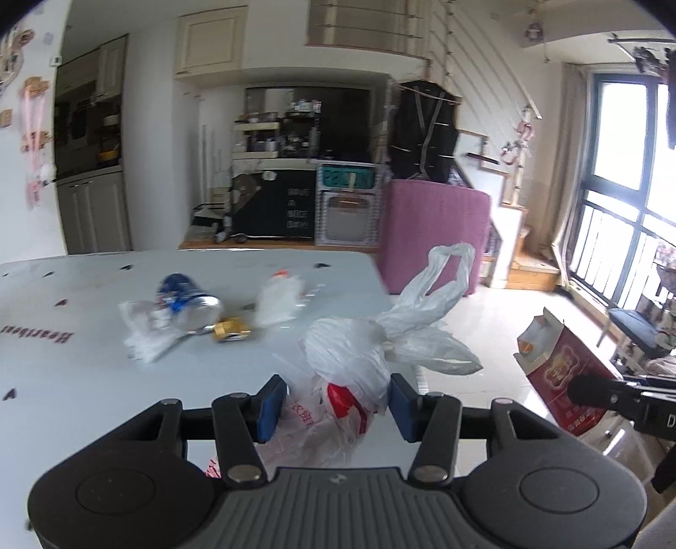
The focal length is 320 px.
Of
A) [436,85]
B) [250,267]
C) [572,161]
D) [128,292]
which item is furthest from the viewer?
[572,161]

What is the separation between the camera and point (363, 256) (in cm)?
63.8

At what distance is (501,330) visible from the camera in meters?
1.787

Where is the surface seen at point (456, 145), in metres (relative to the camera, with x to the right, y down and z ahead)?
(0.770, -1.045, 1.731)

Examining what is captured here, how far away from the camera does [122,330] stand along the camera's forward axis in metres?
0.365

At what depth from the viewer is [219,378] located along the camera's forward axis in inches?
12.16

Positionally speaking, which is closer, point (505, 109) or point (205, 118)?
point (505, 109)

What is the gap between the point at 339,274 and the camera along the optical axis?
21.85 inches

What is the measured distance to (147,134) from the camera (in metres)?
1.607

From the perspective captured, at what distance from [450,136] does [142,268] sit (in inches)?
74.13

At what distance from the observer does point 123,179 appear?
1.757 metres

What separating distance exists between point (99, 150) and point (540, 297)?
3768mm

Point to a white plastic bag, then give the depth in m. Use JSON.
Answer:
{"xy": [359, 359], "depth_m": 0.137}

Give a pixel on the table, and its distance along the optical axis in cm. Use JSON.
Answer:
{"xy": [85, 380], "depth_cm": 27.0}

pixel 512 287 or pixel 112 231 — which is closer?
pixel 112 231

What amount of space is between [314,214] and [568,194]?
2.170m

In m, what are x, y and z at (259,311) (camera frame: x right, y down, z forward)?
(-0.104, 0.006, 0.419)

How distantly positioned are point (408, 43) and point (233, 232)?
178.1 cm

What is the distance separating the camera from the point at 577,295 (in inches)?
85.28
